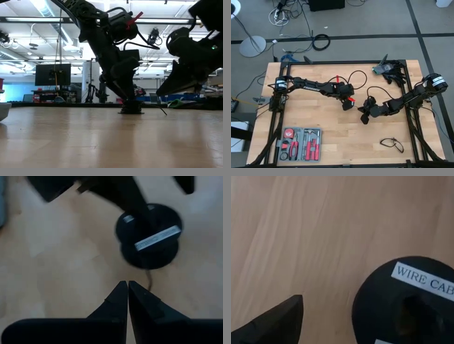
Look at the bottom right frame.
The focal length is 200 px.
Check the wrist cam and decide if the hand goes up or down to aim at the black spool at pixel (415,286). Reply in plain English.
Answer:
Up.
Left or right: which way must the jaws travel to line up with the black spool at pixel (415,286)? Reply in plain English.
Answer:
Right for the black spool at pixel (415,286).
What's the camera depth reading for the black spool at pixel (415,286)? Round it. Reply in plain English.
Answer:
It's roughly 11 cm from the lens.
